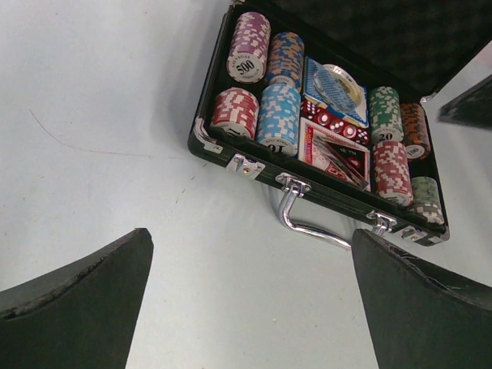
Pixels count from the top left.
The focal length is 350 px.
* **fingertip-to-metal handle seen at (303, 228) lateral offset:** Right 48 mm
* **the blue card deck seen at (310, 79) left-right relation to gripper:** Right
* **tool tip to the metal handle seen at (303, 228) along axis:** 101 mm
* **range to the red card deck seen at (308, 147) from gripper tips:** 214 mm
* **the blue card deck seen at (310, 79) axial distance ahead of gripper:** 269 mm
